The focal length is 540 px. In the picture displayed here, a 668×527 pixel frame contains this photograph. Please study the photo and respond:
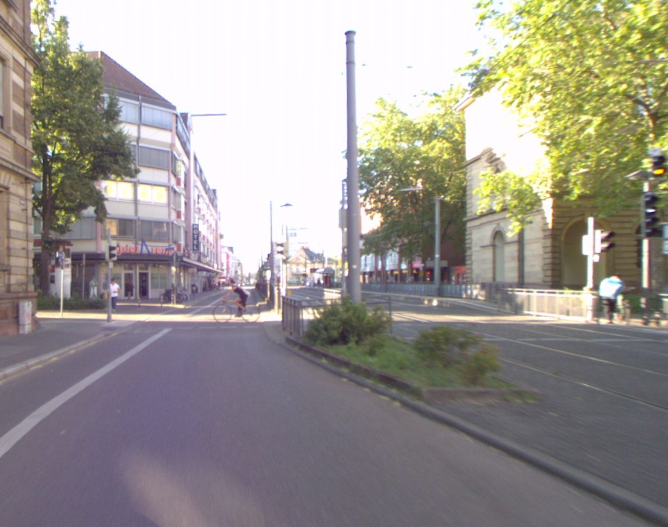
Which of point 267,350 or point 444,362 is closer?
point 444,362

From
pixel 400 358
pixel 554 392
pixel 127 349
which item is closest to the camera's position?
pixel 554 392

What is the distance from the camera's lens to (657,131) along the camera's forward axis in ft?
91.1

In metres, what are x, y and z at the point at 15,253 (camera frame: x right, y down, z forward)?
(-9.01, -0.33, 13.58)

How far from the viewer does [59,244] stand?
30.7 metres

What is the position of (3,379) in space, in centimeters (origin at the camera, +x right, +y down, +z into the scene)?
(-555, 195, 791)

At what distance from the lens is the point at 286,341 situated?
1503 centimetres

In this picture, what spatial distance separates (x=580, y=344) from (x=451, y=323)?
22.5ft

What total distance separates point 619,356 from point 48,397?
11.7 meters

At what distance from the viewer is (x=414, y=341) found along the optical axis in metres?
15.6

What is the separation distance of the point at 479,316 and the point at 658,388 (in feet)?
53.0

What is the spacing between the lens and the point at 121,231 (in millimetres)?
39316

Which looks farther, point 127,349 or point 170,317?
point 170,317

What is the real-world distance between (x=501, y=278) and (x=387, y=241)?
63.7 feet

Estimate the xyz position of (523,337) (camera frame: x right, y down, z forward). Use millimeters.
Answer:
(5004, 2164, 17056)

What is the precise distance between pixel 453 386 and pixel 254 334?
1052 centimetres

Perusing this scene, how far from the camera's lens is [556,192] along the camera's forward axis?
36.1 meters

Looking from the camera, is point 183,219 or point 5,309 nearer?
point 5,309

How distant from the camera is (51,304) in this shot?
26.0 m

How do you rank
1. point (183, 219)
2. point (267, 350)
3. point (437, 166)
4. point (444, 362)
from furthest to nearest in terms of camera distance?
point (437, 166), point (183, 219), point (267, 350), point (444, 362)

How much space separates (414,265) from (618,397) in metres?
67.2

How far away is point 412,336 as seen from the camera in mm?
16830

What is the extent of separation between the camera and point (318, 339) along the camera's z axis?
10.8 metres
